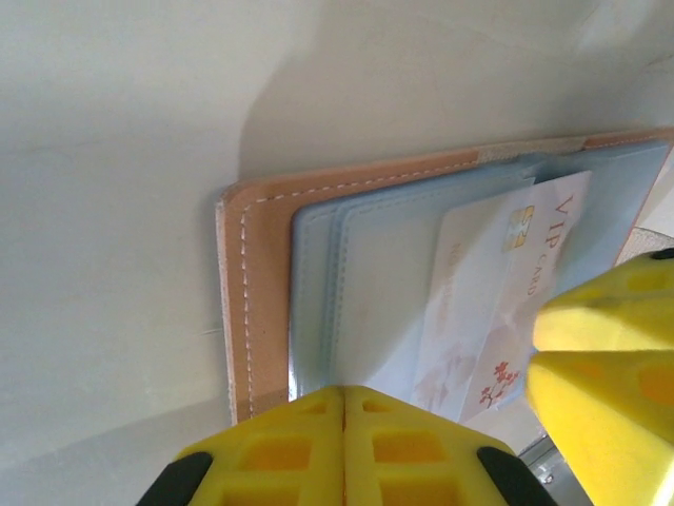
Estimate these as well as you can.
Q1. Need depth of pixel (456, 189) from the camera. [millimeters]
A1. Roughly 88 mm.

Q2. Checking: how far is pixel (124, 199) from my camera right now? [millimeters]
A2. Roughly 58 mm.

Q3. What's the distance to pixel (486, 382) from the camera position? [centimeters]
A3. Roughly 14.0 cm.

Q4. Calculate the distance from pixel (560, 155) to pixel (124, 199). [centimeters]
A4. Roughly 10.5 cm.

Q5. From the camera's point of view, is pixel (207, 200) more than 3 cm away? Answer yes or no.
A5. Yes.

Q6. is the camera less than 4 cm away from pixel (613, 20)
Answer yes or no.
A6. No.

